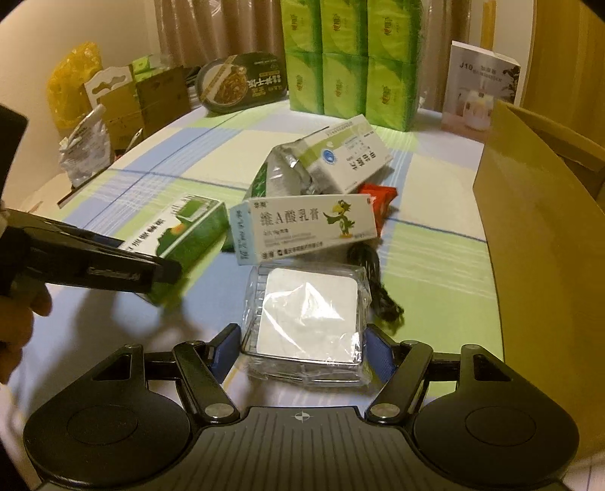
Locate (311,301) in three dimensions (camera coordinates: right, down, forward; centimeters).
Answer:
(0.5, 1.8, 13.2)

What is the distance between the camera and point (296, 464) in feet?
0.131

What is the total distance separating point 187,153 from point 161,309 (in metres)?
0.299

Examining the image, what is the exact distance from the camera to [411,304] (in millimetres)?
204

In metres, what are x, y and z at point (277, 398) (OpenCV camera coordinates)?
(-0.014, 0.083, 0.159)

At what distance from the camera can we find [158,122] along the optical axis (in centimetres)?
102.9

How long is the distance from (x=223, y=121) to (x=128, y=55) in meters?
1.565

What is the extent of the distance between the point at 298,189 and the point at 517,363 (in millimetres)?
226

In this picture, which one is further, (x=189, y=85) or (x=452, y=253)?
(x=189, y=85)

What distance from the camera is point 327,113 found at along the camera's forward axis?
0.488 metres

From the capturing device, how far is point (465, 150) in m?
0.399

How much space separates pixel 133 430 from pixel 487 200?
1.093 ft

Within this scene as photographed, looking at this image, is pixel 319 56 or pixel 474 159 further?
pixel 319 56

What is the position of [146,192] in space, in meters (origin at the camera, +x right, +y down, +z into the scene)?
(-0.208, -0.095, 0.336)

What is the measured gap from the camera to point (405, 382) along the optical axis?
0.220 ft

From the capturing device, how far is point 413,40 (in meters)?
0.313

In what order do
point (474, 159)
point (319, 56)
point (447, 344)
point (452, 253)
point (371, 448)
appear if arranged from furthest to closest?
point (319, 56), point (474, 159), point (452, 253), point (447, 344), point (371, 448)

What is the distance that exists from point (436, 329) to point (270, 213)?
143 mm

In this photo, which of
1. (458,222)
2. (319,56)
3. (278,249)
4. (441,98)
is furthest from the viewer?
(441,98)

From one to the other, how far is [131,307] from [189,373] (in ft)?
0.573

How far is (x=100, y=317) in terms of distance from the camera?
20.0 cm

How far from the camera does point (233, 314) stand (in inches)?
8.02

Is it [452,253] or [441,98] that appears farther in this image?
[441,98]
